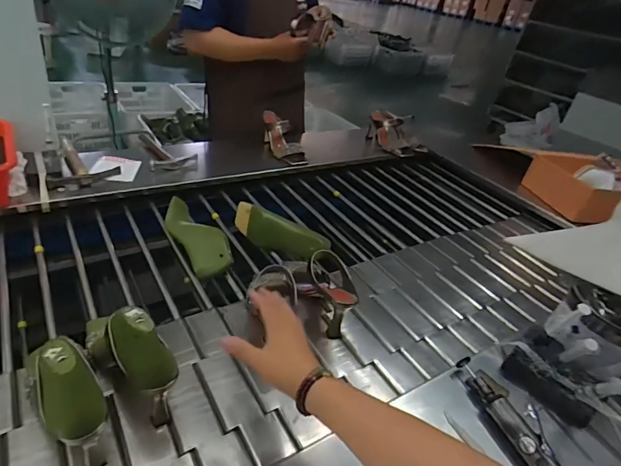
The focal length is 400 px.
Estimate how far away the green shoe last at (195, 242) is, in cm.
87.3
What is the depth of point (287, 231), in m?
0.876
